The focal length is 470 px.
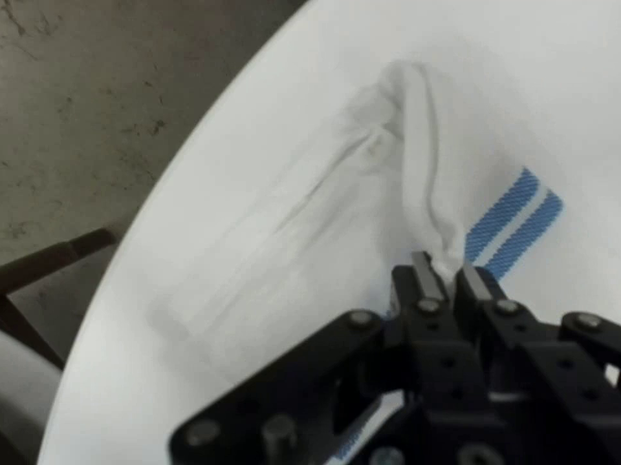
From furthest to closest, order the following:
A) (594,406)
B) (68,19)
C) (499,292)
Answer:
(68,19) > (499,292) > (594,406)

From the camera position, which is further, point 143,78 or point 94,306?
point 143,78

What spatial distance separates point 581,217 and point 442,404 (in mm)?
180

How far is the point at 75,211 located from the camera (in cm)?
101.9

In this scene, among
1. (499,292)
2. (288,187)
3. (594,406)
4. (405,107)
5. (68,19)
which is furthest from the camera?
(68,19)

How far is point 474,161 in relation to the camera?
0.686ft

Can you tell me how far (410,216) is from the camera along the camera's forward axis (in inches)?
7.48

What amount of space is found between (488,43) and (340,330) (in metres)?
0.164

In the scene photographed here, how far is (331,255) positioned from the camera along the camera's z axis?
22.0 centimetres

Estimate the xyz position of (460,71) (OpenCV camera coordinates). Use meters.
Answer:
(0.069, -0.074, 0.213)

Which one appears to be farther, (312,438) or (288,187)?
(288,187)

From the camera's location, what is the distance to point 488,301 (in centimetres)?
13.0

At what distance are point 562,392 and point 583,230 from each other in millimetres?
164

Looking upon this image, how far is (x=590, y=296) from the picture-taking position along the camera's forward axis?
22.8 cm

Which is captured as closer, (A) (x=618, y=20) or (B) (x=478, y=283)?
(B) (x=478, y=283)

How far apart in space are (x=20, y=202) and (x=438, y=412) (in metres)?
1.125

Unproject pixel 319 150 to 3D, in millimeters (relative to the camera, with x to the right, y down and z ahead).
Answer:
(4, -37, 217)

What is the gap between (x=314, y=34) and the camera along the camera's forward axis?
0.214 meters

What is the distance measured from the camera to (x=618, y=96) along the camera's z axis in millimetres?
212

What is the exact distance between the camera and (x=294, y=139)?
0.726 ft

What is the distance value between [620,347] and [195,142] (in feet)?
0.604

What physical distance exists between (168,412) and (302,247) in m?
0.108

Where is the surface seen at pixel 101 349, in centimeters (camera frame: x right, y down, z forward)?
(-10.1, 5.7, 23.9)
